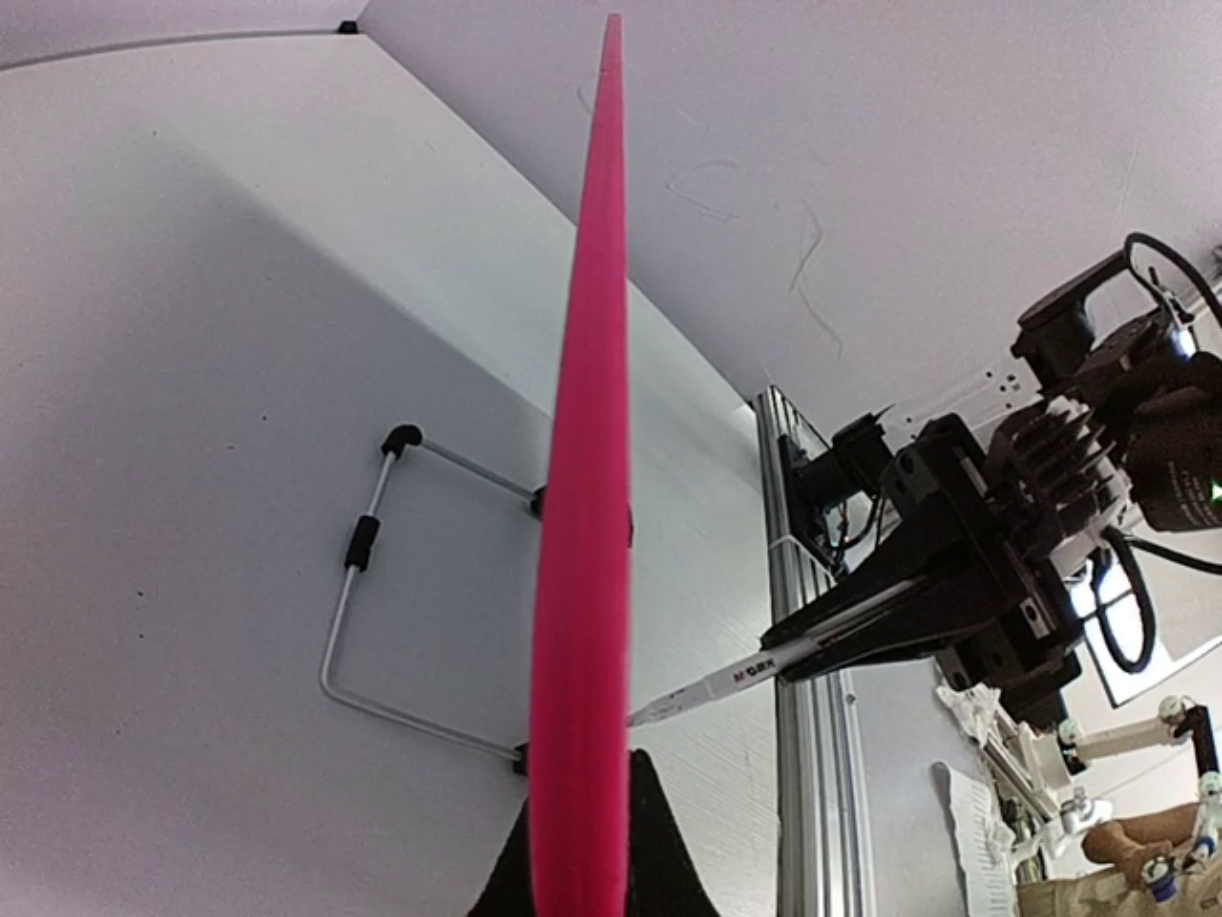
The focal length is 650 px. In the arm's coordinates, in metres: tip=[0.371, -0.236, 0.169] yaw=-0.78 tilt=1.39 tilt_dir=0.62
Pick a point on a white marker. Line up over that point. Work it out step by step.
White marker: at (760, 667)
Where the gripper would land: (273, 878)
Error right in the image ≈ 0.101 m
Error up in the image ≈ 0.074 m
Image right, in the arm's axes = (cos(yaw), sin(yaw)) = (cos(-0.78), sin(-0.78)) = (0.711, -0.703)
Image up, in the arm's axes = (-sin(yaw), cos(yaw)) = (0.703, 0.711)
Move = error right * image right + error up * image up = 0.101 * (0.711, -0.703) + 0.074 * (0.703, 0.711) = (0.124, -0.018) m
New position = tip + move = (0.371, -0.236) + (0.124, -0.018) = (0.495, -0.254) m
Length of the move = sqrt(0.124^2 + (-0.018)^2) = 0.125 m
Lined up already (within 0.02 m)? 0.125 >= 0.02, so no
